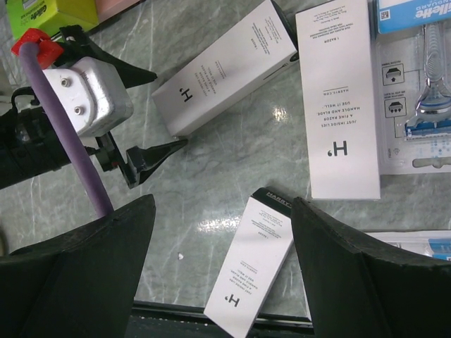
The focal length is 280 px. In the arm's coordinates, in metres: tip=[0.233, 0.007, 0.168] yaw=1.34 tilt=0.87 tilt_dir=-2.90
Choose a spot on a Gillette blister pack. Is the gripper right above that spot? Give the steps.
Gillette blister pack: at (414, 53)
Spot straight below the gripper: (299, 167)
Error right in the image ≈ 0.094 m
Error up in the image ≈ 0.103 m
Image right, in the arm's axes = (cos(yaw), sin(yaw)) = (cos(1.34), sin(1.34)) = (0.229, 0.973)
Image up, in the arm's axes = (-sin(yaw), cos(yaw)) = (-0.973, 0.229)
Move = error right × image right + error up × image up = 0.094 × (0.229, 0.973) + 0.103 × (-0.973, 0.229) = (-0.079, 0.115) m
Goal = tip + move = (0.233, 0.007) + (-0.079, 0.115) = (0.154, 0.122) m
Distance to move = √((-0.079)² + 0.115²) = 0.140 m
Lined up (within 0.02 m)? 0.140 ≥ 0.02, so no
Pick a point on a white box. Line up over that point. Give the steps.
White box: at (257, 48)
Spot straight below the gripper: (299, 167)
Error right in the image ≈ -0.034 m
Error up in the image ≈ 0.115 m
Image right, in the arm's axes = (cos(yaw), sin(yaw)) = (cos(1.34), sin(1.34)) = (0.229, 0.973)
Image up, in the arm's axes = (-sin(yaw), cos(yaw)) = (-0.973, 0.229)
Move = error right × image right + error up × image up = -0.034 × (0.229, 0.973) + 0.115 × (-0.973, 0.229) = (-0.120, -0.007) m
Goal = tip + move = (0.233, 0.007) + (-0.120, -0.007) = (0.113, 0.000) m
Distance to move = √((-0.120)² + (-0.007)²) = 0.120 m
Lined up before moving (within 0.02 m)? 0.120 ≥ 0.02, so no
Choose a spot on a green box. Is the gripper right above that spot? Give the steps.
Green box: at (47, 15)
Spot straight below the gripper: (299, 167)
Error right in the image ≈ -0.271 m
Error up in the image ≈ 0.171 m
Image right, in the arm's axes = (cos(yaw), sin(yaw)) = (cos(1.34), sin(1.34)) = (0.229, 0.973)
Image up, in the arm's axes = (-sin(yaw), cos(yaw)) = (-0.973, 0.229)
Move = error right × image right + error up × image up = -0.271 × (0.229, 0.973) + 0.171 × (-0.973, 0.229) = (-0.228, -0.225) m
Goal = tip + move = (0.233, 0.007) + (-0.228, -0.225) = (0.005, -0.218) m
Distance to move = √((-0.228)² + (-0.225)²) = 0.320 m
Lined up (within 0.02 m)? 0.320 ≥ 0.02, so no
